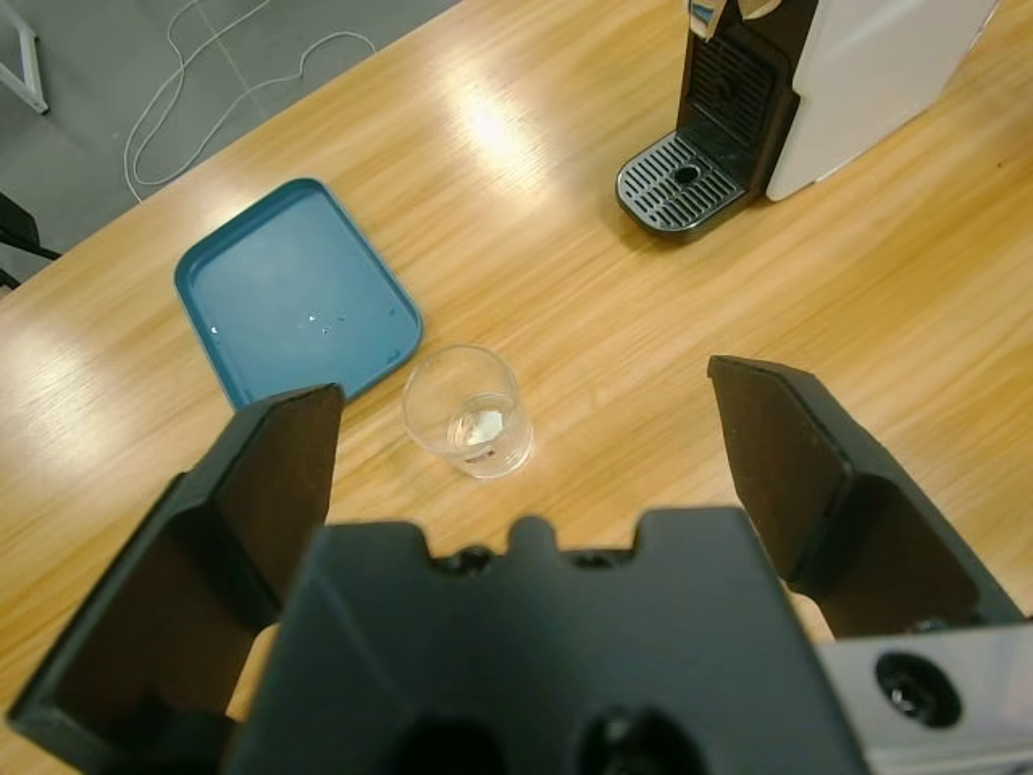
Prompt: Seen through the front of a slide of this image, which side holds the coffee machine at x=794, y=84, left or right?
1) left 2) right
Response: 2

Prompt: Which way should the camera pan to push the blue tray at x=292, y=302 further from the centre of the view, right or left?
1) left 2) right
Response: 2

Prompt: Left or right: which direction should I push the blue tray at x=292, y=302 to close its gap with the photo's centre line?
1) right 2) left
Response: 1

